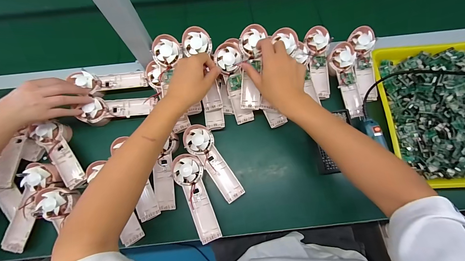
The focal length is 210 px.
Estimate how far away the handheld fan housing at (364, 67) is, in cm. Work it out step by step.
Endpoints: (365, 25), (367, 101)
True span ≈ 18.4 cm
Span in the image = √((367 - 365)² + (101 - 25)²) = 76 px
Distance from the camera = focal length × true span / span in the image = 210 × 18.4 / 76 = 50.8 cm
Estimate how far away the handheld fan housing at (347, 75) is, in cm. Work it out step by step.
Endpoints: (341, 42), (351, 118)
True span ≈ 18.2 cm
Span in the image = √((351 - 341)² + (118 - 42)²) = 77 px
Distance from the camera = focal length × true span / span in the image = 210 × 18.2 / 77 = 49.6 cm
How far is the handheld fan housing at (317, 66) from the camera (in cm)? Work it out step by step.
Endpoints: (320, 25), (320, 99)
True span ≈ 17.9 cm
Span in the image = 99 - 25 = 74 px
Distance from the camera = focal length × true span / span in the image = 210 × 17.9 / 74 = 50.8 cm
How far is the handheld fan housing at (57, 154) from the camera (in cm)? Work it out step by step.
Endpoints: (38, 122), (83, 183)
True span ≈ 16.7 cm
Span in the image = √((83 - 38)² + (183 - 122)²) = 76 px
Distance from the camera = focal length × true span / span in the image = 210 × 16.7 / 76 = 46.1 cm
